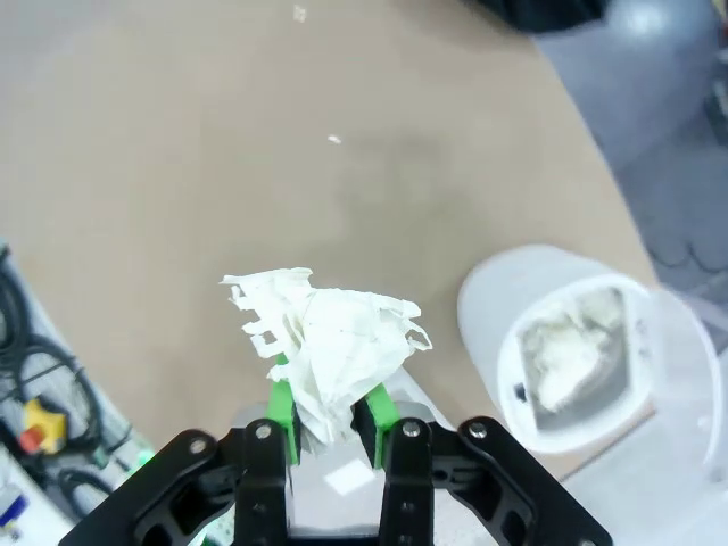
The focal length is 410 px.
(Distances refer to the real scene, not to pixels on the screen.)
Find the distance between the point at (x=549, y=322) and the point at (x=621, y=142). 126.2 centimetres
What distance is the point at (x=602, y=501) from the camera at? 120.7 centimetres
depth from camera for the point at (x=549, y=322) 29.0 centimetres
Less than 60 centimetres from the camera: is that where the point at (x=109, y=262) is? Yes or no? yes
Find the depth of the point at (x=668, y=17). 103.9 centimetres
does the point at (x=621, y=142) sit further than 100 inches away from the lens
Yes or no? no
